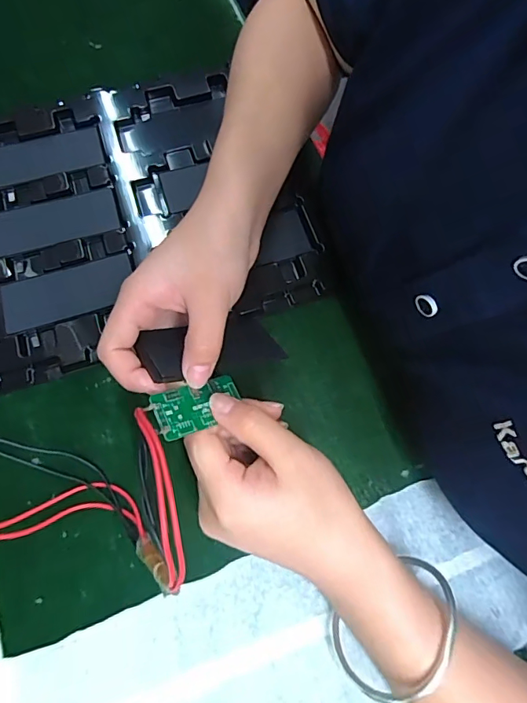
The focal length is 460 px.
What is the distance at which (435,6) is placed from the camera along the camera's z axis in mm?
210

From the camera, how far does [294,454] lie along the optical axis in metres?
0.24

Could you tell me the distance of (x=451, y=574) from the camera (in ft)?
1.00

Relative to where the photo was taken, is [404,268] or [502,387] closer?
[502,387]

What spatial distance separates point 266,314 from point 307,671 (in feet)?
0.66

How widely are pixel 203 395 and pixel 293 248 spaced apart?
13.6 centimetres

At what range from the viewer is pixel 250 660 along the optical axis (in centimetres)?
28.3

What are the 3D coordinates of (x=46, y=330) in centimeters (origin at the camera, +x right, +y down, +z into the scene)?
(-14.7, -1.6, 30.0)

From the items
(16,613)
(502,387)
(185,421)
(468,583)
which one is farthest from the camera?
(468,583)

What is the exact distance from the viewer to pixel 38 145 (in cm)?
32.8

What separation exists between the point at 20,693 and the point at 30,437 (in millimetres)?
128

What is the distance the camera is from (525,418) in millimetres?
212

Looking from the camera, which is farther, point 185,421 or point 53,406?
point 53,406

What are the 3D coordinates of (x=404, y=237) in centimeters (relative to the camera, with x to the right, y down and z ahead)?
(7.1, -6.1, 24.2)

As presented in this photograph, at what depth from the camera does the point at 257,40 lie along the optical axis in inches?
11.42

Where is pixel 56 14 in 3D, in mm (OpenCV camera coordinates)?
(-190, -309, 363)

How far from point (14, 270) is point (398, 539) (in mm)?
303

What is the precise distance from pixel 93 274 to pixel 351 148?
0.629ft

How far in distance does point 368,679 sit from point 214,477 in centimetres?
14.4

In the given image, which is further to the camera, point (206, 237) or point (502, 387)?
point (206, 237)

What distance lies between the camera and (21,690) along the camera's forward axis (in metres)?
0.27

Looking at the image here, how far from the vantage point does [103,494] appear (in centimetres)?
28.9

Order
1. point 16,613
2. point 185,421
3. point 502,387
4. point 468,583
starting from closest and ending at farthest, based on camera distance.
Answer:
point 502,387 < point 185,421 < point 16,613 < point 468,583
